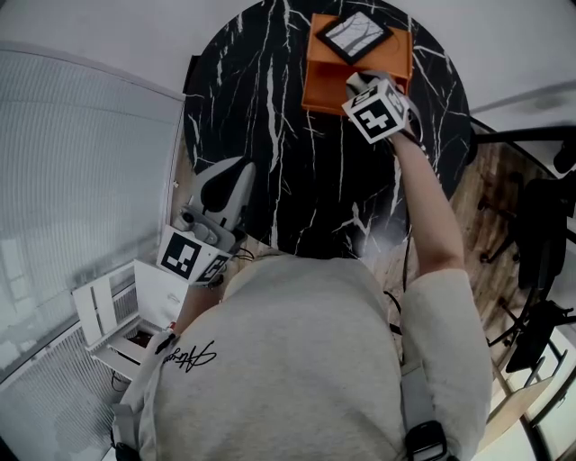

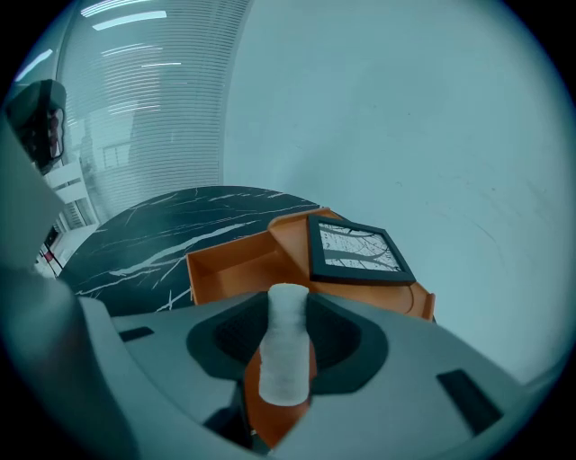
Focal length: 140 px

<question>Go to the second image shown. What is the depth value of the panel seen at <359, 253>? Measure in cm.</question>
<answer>17.0 cm</answer>
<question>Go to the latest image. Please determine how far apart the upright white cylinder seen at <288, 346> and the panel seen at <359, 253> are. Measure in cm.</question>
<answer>14.0 cm</answer>
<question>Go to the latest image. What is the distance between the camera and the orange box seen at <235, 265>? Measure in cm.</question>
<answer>20.8 cm</answer>
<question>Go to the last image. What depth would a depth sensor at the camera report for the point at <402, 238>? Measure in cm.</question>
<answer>29.7 cm</answer>
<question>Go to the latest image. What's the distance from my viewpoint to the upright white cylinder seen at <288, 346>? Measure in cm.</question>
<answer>8.4 cm</answer>
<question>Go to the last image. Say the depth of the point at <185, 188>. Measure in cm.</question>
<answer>74.3 cm</answer>
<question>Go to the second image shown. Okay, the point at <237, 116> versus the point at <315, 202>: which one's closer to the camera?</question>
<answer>the point at <315, 202></answer>
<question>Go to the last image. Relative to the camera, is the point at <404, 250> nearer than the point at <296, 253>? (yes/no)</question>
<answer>no</answer>
